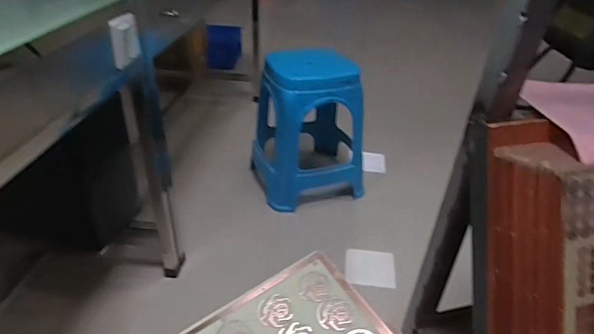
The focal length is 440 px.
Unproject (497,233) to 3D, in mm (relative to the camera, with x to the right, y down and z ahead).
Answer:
(270, 89, 582)

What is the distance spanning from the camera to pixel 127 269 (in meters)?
1.183

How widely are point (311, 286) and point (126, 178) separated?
0.900 m

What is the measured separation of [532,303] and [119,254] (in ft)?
3.264

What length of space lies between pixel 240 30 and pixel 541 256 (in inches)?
94.09

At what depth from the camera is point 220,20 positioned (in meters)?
2.545

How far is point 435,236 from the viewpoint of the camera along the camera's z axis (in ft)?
2.428

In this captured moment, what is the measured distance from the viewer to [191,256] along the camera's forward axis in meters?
1.272

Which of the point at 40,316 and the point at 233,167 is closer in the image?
the point at 40,316

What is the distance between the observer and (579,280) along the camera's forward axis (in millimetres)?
527

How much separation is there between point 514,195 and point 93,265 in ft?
3.329

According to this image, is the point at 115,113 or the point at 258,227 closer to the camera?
the point at 115,113

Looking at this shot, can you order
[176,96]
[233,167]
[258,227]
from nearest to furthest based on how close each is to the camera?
[258,227], [233,167], [176,96]

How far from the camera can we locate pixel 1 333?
3.231 feet

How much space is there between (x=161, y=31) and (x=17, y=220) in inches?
21.02

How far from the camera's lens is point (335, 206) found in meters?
1.493

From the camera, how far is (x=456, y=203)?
671 millimetres

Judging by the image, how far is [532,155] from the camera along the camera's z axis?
1.782 feet

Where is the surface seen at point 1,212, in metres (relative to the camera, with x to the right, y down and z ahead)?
(-0.642, 0.100, 0.959)

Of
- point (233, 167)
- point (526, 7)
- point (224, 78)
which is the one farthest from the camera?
point (224, 78)

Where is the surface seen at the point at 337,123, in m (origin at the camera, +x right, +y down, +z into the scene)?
(0.153, -0.164, 1.647)

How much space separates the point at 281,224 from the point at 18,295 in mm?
728

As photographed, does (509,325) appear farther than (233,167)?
No
